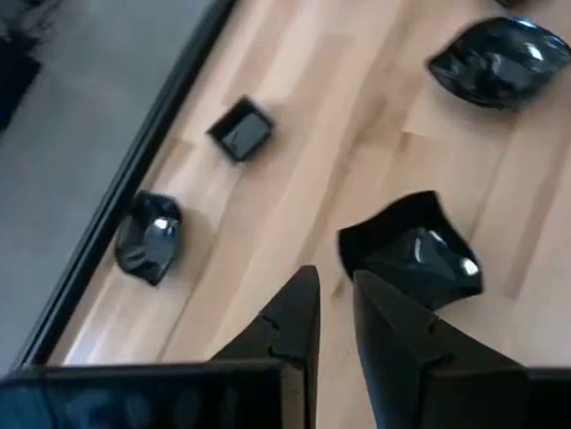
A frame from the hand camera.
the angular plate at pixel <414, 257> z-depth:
310 mm
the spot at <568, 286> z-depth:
263 mm
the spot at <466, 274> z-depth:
278 mm
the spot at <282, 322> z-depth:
73 mm
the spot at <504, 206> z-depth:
297 mm
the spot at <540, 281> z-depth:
271 mm
